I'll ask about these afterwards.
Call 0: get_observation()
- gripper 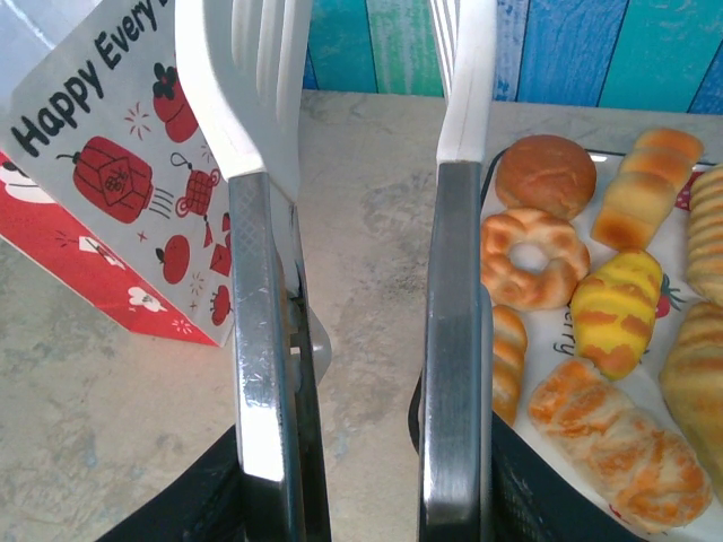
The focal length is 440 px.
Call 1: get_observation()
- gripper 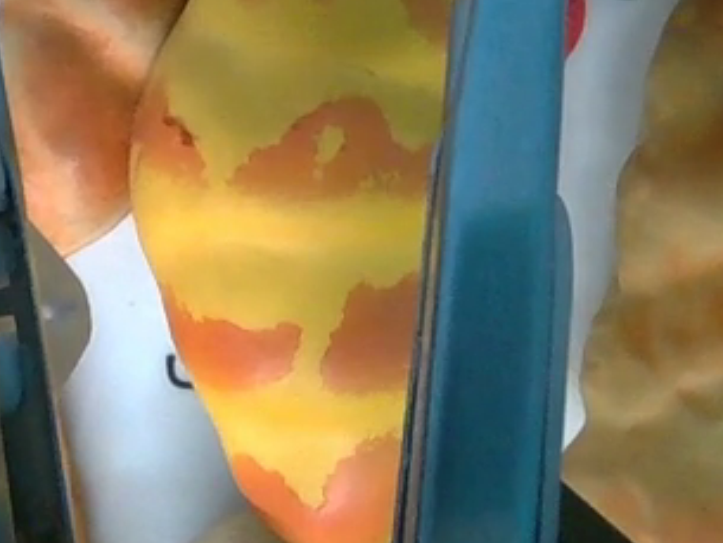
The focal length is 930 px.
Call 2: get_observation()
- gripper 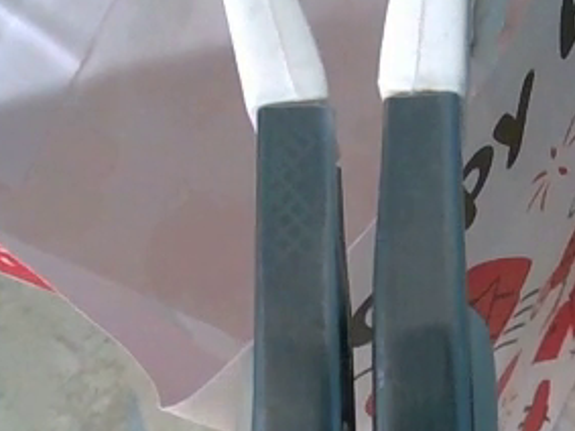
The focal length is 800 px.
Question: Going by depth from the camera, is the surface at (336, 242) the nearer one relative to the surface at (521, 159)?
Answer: Yes

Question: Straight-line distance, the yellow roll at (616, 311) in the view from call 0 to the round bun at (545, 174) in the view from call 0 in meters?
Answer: 0.145 metres

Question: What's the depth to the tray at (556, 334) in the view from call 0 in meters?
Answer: 0.369 metres

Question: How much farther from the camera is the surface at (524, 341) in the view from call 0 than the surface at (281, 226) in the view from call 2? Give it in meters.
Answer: 0.272 metres

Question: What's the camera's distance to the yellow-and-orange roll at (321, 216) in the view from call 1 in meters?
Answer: 0.133 metres

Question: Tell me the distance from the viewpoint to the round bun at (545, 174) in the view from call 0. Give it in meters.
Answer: 0.412 metres

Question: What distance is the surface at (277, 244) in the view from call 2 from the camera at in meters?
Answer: 0.078 metres

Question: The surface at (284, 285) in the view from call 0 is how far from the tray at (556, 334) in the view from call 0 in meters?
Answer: 0.349 metres

